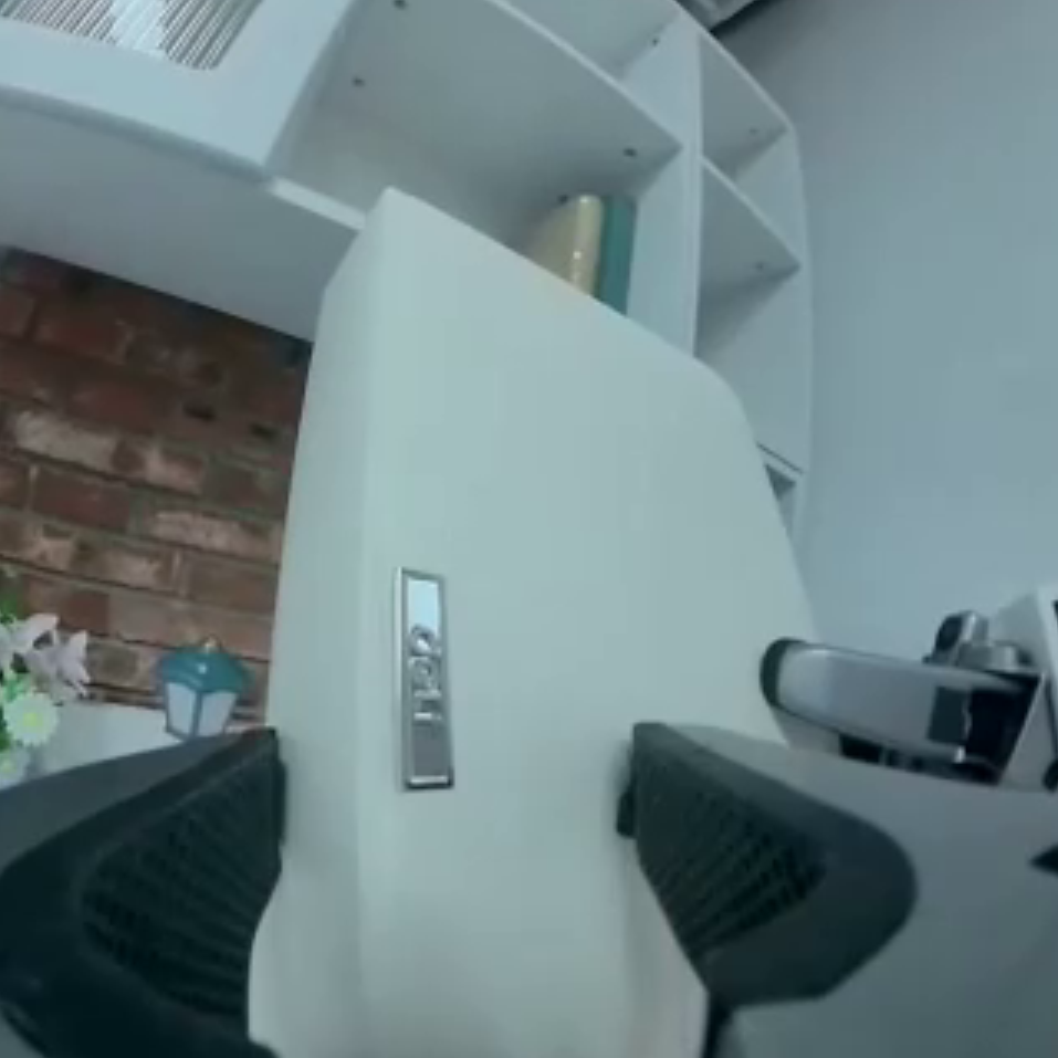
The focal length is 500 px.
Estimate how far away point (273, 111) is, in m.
0.276
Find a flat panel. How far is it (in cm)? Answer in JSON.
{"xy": [515, 618], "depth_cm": 9.7}
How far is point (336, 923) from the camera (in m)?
0.063
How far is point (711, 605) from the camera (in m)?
0.124
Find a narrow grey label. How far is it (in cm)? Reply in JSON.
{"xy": [426, 681], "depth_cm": 8.2}
